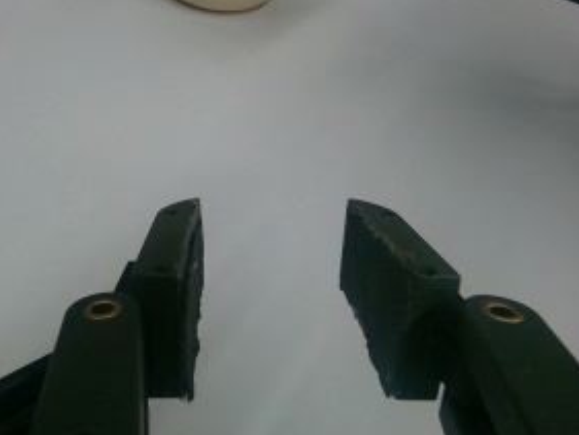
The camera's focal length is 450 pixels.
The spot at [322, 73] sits 324 mm from the camera.
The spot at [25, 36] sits 281 mm from the camera.
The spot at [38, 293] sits 186 mm from the camera.
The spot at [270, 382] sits 190 mm from the camera.
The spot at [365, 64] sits 341 mm from the camera.
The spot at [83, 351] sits 59 mm from the camera.
